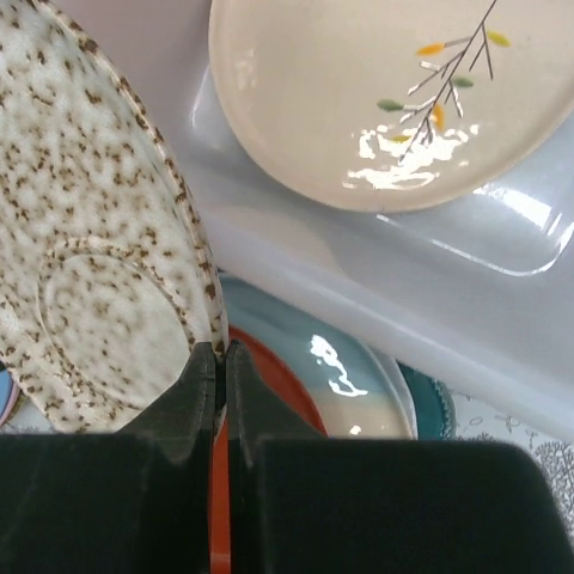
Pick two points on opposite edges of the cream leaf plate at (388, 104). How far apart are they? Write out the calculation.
Real span ≈ 18.7 cm
Edges: (223, 105), (573, 105)
Span in the image = 573 - 223 = 350 px
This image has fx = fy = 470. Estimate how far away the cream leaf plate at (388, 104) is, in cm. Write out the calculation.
Distance = focal length * real span / span in the image = 470 * 18.7 / 350 = 25.1 cm
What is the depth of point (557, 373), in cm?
16.4
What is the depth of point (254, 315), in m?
0.262
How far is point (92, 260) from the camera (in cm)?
15.7
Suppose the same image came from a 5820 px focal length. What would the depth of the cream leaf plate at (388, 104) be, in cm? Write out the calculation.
Distance = focal length * real span / span in the image = 5820 * 18.7 / 350 = 311.0 cm
